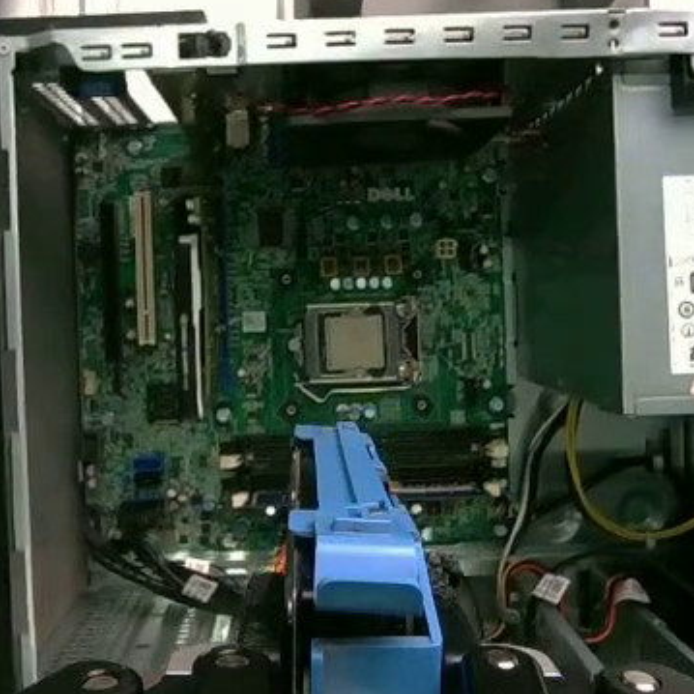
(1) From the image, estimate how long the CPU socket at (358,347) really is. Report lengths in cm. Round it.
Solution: roughly 7 cm
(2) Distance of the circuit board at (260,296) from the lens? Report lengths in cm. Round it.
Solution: roughly 44 cm
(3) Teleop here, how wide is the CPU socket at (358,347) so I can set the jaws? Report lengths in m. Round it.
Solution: roughly 0.05 m
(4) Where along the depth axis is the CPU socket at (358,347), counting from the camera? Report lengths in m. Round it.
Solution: roughly 0.43 m
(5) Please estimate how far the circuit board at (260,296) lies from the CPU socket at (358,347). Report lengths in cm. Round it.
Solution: roughly 6 cm
